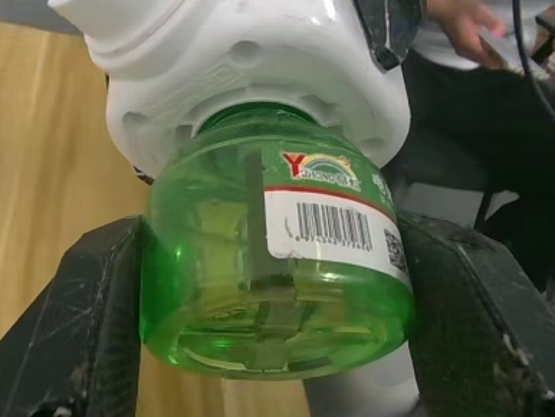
pixel (436, 296) depth (from camera) = 8.1 centimetres
depth of pixel (124, 321) = 7.5 centimetres
estimated depth of pixel (130, 368) = 7.7 centimetres
pixel (373, 56) camera range = 9.8 centimetres
farther target (pixel (237, 364), pixel (66, 59)) = pixel (66, 59)
Distance (pixel (130, 368), pixel (56, 122)) = 43.2 centimetres
